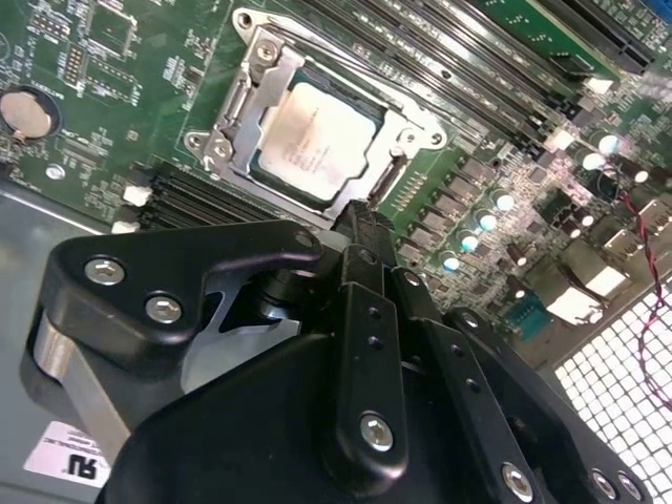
Operator: Which is at less depth: the point at <146, 54> or the point at <602, 209>?
Robot: The point at <146, 54>.
Operator: Which is at less depth: the point at <339, 226> or the point at <625, 131>?
Robot: The point at <339, 226>.
Operator: Find the depth of the cpu cover at <247, 105>.
Robot: It's 6.9 inches away.
